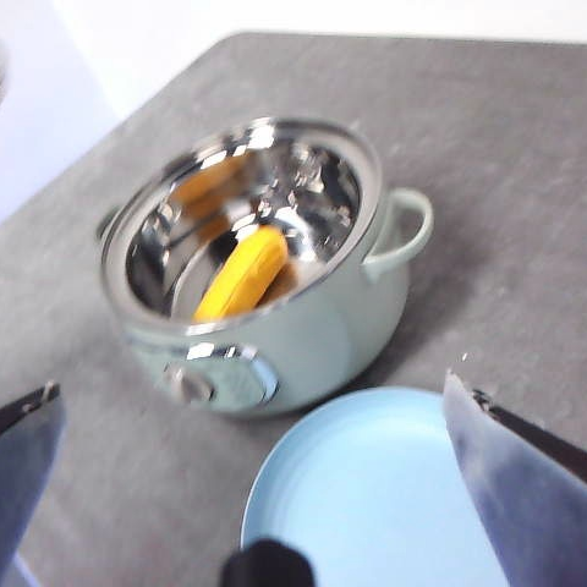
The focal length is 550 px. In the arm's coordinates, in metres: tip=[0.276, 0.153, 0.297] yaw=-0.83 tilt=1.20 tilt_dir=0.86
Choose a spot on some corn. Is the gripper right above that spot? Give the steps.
Corn: pixel (241, 274)
Going straight down, the gripper lands: below the image
Error right in the image ≈ -0.071 m
Error up in the image ≈ 0.269 m
Image right, in the arm's axes = (cos(yaw), sin(yaw)) = (cos(-0.83), sin(-0.83)) = (0.675, -0.738)
Image up, in the arm's axes = (-sin(yaw), cos(yaw)) = (0.738, 0.675)
Move = error right * image right + error up * image up = -0.071 * (0.675, -0.738) + 0.269 * (0.738, 0.675) = (0.151, 0.234) m
New position = tip + move = (0.276, 0.153) + (0.151, 0.234) = (0.427, 0.387) m
Length of the move = sqrt(0.151^2 + 0.234^2) = 0.278 m
Lined up (within 0.02 m)? 0.278 >= 0.02, so no
